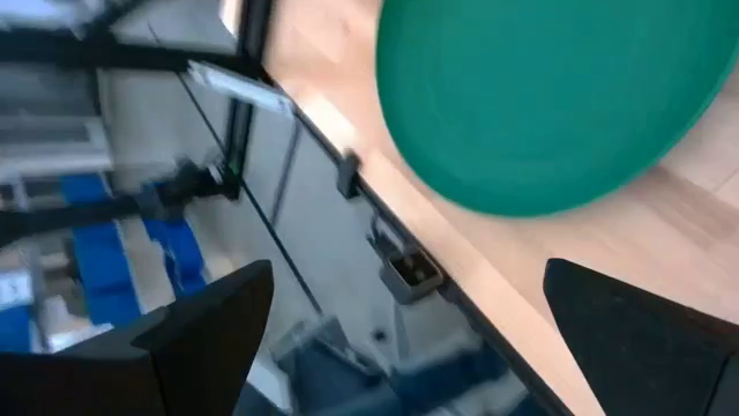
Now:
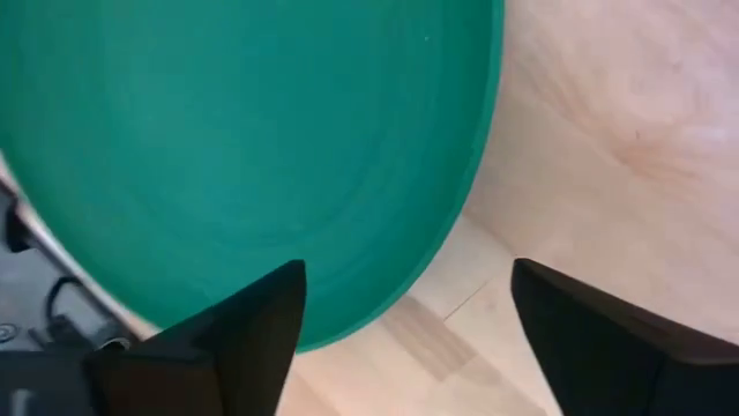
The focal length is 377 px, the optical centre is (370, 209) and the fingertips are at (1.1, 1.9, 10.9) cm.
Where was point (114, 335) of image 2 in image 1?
[411, 251]
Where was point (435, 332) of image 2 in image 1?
[703, 206]
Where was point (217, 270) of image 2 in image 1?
[506, 175]
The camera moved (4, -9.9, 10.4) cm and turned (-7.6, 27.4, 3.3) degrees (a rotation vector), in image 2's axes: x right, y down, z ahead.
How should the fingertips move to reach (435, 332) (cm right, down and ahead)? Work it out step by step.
Match in image 1: (703, 206)
Lens distortion: small
Corrected for the turn = (703, 206) rotated by (7.6, -27.4, -3.3) degrees = (464, 151)
Disparity in y = 151 − 332 = -181 px
Pixels from centre = 151 − 209 = -58 px
Depth = (focal length × move down − pixels from centre × move ahead) ÷ disparity = (377 × (-9.9) − (-58) × 10.4) ÷ (-181) = (-3732.3 − (-603.2)) ÷ (-181) = -3129.1 ÷ (-181) = 17.3 cm
Right of the camera = (x − centre x) × depth ÷ focal length = (435 − 370) × 17.3 ÷ 377 = 3.0 cm
Down from the camera = (y − centre y) × depth ÷ focal length = (332 − 209) × 17.3 ÷ 377 = 5.6 cm
From the fingertips = (right, down, depth) − fingertips = (3.0, 5.6, 17.3) − (1.1, 1.9, 10.9) = (1.9, 3.7, 6.4) cm
If I closed now, would that point be between the fingertips? no
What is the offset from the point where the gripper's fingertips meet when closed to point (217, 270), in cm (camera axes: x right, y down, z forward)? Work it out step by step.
Match in image 1: (506, 175)
Lens distortion: small
Corrected for the turn = (506, 175) rotated by (7.6, -27.4, -3.3) degrees = (317, 123)
Disparity in y = 123 − 270 = -147 px
Pixels from centre = 123 − 209 = -86 px
Depth = (focal length × move down − pixels from centre × move ahead) ÷ disparity = (377 × (-9.9) − (-86) × 10.4) ÷ (-147) = (-3732.3 − (-894.4)) ÷ (-147) = -2837.9 ÷ (-147) = 19.3 cm
Right of the camera = (x − centre x) × depth ÷ focal length = (217 − 370) × 19.3 ÷ 377 = -7.8 cm
Down from the camera = (y − centre y) × depth ÷ focal length = (270 − 209) × 19.3 ÷ 377 = 3.1 cm
From the fingertips = (right, down, depth) − fingertips = (-7.8, 3.1, 19.3) − (1.1, 1.9, 10.9) = (-8.9, 1.2, 8.4) cm
If I closed now, would that point be between the fingertips? no
